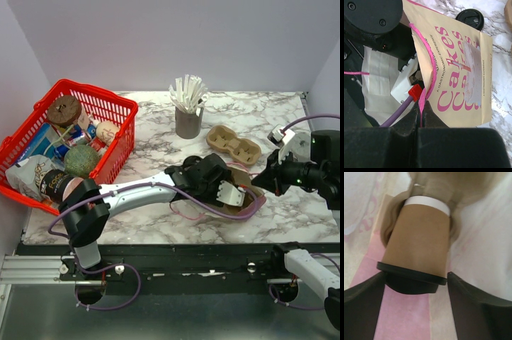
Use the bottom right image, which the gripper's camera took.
<question>What's the length of the vector from the round black lid at (x=411, y=277) to the pale paper bag at (x=491, y=242)?</question>
<answer>138 mm</answer>
<question>what depth is the pale paper bag at (x=491, y=242) at</question>
<answer>205 mm</answer>
<question>How long would a straight line from the point at (x=504, y=198) to the takeout coffee at (x=418, y=242) be?</question>
<answer>128 mm</answer>
<question>distance from camera to the round black lid at (x=411, y=277)?</question>
<answer>132 mm</answer>
